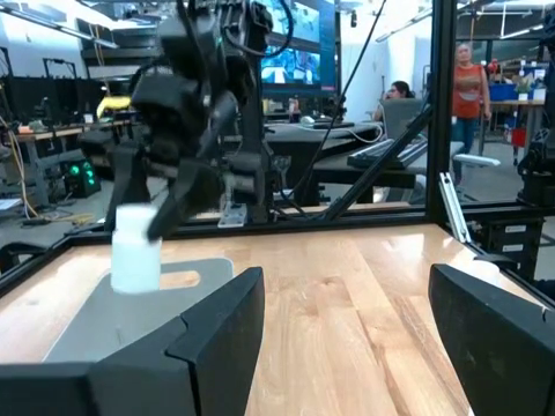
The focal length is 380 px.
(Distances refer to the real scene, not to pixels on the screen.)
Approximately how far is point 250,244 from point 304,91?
38.81 inches

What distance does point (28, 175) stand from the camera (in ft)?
12.563

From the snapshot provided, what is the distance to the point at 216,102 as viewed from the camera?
38.8cm

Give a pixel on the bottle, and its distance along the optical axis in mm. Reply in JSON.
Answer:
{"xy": [135, 247], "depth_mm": 316}

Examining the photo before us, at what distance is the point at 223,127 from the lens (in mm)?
402

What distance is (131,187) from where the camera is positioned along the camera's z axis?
0.350 meters

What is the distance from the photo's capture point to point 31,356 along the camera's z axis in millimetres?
417

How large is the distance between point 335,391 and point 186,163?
24.5cm

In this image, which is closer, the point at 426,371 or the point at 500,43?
the point at 426,371

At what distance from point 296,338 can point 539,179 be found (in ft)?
2.004

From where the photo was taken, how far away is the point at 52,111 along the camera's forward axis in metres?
3.957

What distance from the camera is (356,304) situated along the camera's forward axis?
1.532 ft

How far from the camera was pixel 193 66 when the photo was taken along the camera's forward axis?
364mm

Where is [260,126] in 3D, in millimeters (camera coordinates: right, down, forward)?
(-29, -151, 701)

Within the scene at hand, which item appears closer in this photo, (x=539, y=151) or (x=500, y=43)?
(x=539, y=151)

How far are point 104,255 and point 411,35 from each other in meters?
4.150

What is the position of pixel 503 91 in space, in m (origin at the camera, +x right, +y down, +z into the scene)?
(2.293, -1.181, 3.597)

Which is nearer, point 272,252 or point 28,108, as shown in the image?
point 272,252
